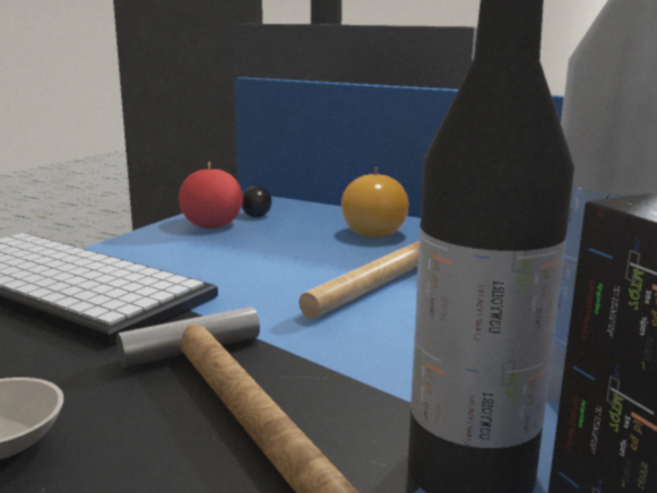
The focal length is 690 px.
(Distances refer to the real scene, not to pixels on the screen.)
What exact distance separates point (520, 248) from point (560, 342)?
0.172 meters

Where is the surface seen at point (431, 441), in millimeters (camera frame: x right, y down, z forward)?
(57, 108, 381)

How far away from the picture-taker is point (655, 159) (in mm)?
416

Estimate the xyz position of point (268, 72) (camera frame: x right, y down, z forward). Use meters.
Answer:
(-0.159, -0.461, 1.847)

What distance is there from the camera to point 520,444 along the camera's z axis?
370mm

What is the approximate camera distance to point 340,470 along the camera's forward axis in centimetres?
41.1

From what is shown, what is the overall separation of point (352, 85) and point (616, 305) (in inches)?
28.24

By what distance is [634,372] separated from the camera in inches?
10.68

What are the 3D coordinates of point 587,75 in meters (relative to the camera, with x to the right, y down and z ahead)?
(0.159, -0.105, 0.425)

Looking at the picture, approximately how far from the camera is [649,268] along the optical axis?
0.849ft

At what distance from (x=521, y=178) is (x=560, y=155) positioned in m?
0.026

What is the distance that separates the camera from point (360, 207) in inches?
32.29

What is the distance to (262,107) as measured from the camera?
102.4 cm

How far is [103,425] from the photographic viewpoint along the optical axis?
456mm

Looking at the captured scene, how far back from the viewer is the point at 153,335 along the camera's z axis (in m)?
0.532

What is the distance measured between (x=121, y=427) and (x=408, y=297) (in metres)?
0.314

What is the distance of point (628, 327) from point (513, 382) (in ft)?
0.310
